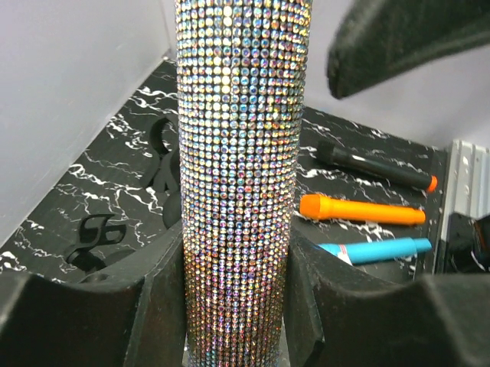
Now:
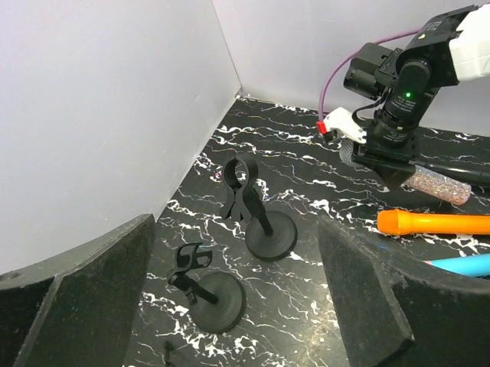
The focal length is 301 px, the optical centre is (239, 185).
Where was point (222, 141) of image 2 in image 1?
[143, 104]
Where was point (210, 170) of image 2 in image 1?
[126, 134]
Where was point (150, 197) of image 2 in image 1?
[46, 157]
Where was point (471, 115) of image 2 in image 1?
[386, 114]
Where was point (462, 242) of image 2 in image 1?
[370, 229]
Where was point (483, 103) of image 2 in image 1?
[397, 105]
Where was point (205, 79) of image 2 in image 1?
[130, 27]
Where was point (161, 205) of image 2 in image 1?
[60, 169]
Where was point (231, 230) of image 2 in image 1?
[147, 204]
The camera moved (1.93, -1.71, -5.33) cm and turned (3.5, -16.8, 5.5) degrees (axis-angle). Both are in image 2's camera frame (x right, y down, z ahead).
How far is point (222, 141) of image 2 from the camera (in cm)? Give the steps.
Match in image 1: (143, 104)
Lens distortion: small
With the camera's turn undone = (143, 104) rotated by (-3.5, 16.8, -5.5) degrees = (229, 132)
Parallax in y = 132 − 141 = -9 px, too small to triangulate
Depth by eye ≈ 81.9 cm
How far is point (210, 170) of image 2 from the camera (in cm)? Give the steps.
Match in image 1: (126, 134)
Lens distortion: small
With the camera's turn undone = (126, 134) rotated by (-3.5, 16.8, -5.5) degrees = (216, 162)
Parallax in y = 162 − 170 = -8 px, too small to triangulate
Depth by eye ≈ 77.8 cm
